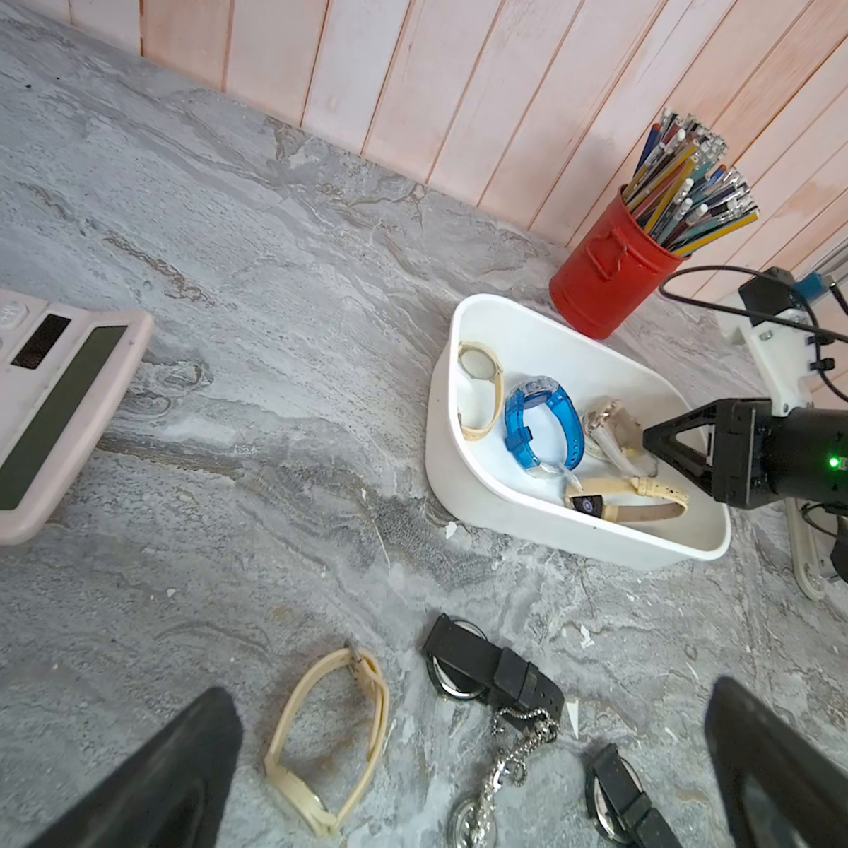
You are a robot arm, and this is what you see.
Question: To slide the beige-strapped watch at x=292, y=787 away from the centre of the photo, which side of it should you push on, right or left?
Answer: right

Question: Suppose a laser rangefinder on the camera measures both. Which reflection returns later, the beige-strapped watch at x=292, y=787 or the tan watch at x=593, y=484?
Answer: the tan watch

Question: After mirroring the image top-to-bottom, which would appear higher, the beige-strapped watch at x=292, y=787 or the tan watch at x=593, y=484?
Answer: the beige-strapped watch

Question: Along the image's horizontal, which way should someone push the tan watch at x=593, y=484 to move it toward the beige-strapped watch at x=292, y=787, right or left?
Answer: left

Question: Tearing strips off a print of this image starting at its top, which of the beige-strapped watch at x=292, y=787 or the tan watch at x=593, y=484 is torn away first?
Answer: the tan watch

